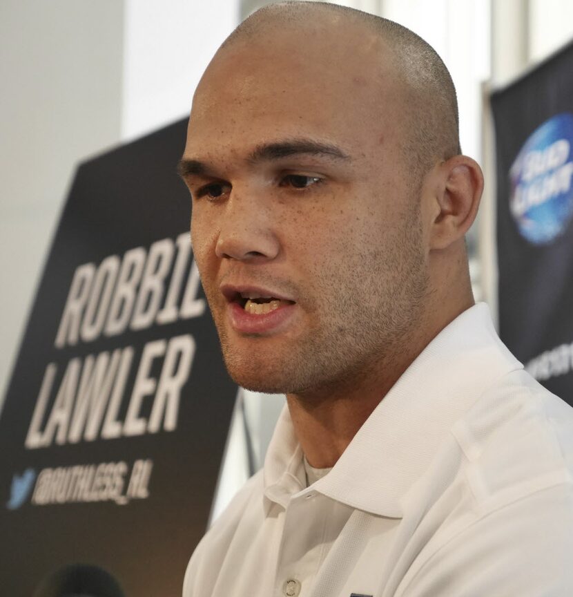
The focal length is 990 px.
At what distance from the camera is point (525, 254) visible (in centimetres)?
280

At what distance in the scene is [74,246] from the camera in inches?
139

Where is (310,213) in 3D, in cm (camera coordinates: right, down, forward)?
(3, -12, 135)

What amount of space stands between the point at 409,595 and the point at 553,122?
194 centimetres

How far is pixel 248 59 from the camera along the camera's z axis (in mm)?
1438

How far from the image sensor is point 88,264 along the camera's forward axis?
3430 mm

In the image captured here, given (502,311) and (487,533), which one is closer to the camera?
(487,533)

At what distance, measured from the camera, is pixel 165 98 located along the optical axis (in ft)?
14.9

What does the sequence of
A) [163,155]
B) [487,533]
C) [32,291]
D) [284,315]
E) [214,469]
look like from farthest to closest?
[32,291] > [163,155] > [214,469] > [284,315] > [487,533]

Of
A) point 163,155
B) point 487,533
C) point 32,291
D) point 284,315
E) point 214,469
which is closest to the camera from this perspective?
point 487,533

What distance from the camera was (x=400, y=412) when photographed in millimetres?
1302

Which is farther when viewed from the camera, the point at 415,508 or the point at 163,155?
the point at 163,155

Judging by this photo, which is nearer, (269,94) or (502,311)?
(269,94)

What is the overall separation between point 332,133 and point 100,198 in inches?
88.1

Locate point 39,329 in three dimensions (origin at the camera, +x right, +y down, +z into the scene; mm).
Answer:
(-881, 112, 3523)

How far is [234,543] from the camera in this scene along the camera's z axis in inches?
60.7

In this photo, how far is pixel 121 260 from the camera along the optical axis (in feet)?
10.7

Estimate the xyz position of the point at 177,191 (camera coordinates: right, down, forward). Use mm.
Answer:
(-337, -330, 3059)

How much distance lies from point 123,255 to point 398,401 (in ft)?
6.84

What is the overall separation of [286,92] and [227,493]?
2258mm

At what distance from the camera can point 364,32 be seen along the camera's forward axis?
4.78ft

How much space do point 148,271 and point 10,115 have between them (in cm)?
218

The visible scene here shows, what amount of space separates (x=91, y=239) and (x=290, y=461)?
83.1 inches
